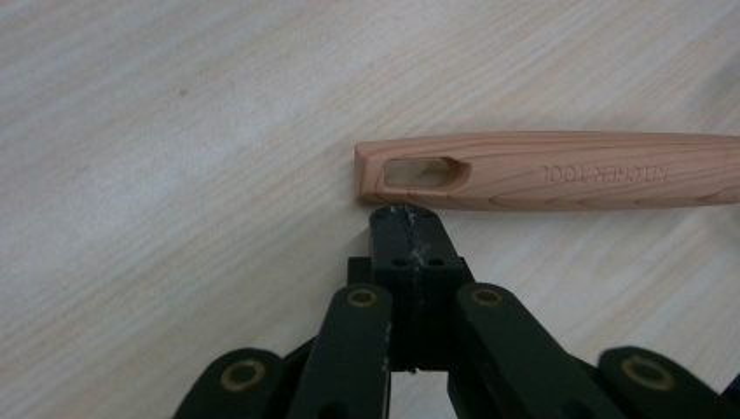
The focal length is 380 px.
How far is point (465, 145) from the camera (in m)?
0.109
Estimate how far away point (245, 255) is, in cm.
10.7
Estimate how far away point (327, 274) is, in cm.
11.2
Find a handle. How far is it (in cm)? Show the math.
Position in the image: (559, 171)
Edges: (547, 131), (547, 210)
Span in the image = 210 - 131 = 79 px
Actual span ≈ 2.3 cm
Distance from the camera = focal length · actual span / span in the image = 380 · 2.3 / 79 = 11.1 cm
